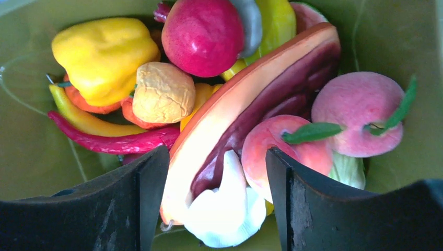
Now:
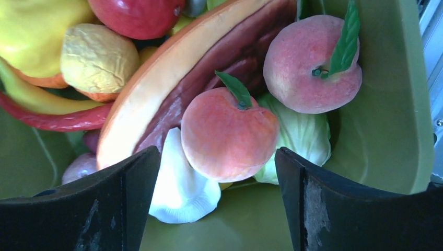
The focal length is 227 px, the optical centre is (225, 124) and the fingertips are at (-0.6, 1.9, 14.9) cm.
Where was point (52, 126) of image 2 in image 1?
[104, 149]
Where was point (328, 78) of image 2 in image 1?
[378, 134]
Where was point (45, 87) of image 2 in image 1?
[93, 111]
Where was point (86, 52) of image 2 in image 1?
[162, 85]
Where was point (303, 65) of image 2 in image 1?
[359, 122]
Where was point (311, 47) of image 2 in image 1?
[369, 109]
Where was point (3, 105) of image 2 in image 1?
[62, 127]
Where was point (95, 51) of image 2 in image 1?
[169, 85]
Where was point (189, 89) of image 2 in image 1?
[246, 122]
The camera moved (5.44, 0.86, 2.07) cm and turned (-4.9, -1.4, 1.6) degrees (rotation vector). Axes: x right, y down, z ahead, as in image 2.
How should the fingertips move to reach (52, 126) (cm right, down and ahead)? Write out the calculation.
Same point in image 1: (104, 149)
Lens distortion: small
Corrected for the turn = (104, 149) rotated by (4.9, 1.4, -1.6) degrees = (112, 133)
Shift in x = 112 - 52 = 60 px
Pixels from centre = 112 - 225 = -113 px
Depth = (focal length * move right - pixels from centre * move ahead) / shift = (227 * 5.44 - (-113) * 2.07) / 60 = (1234.88 - (-233.91)) / 60 = 1468.79 / 60 = 24.5 cm
Right of the camera ≈ -19.0 cm
Down from the camera ≈ 0.2 cm
From the fingertips = (right, down, depth) - fingertips = (-19.0, 0.2, 24.5) - (-0.6, 1.9, 14.9) = (-18.4, -1.7, 9.6) cm
Between the fingers? no
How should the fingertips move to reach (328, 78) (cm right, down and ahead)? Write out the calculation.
Same point in image 1: (378, 134)
Lens distortion: small
Corrected for the turn = (378, 134) rotated by (4.9, 1.4, -1.6) degrees = (386, 110)
Shift in x = 386 - 328 = 58 px
Pixels from centre = 386 - 225 = 161 px
Depth = (focal length * move right - pixels from centre * move ahead) / shift = (227 * 5.44 - 161 * 2.07) / 58 = (1234.88 - 333.27) / 58 = 901.61 / 58 = 15.5 cm
Right of the camera = (x - centre x) * depth / focal length = (328 - 225) * 15.5 / 227 = 7.0 cm
Down from the camera = (y - centre y) * depth / focal length = (78 - 124) * 15.5 / 227 = -3.1 cm
From the fingertips = (right, down, depth) - fingertips = (7.0, -3.1, 15.5) - (-0.6, 1.9, 14.9) = (7.6, -5.0, 0.6) cm
Between the fingers? no
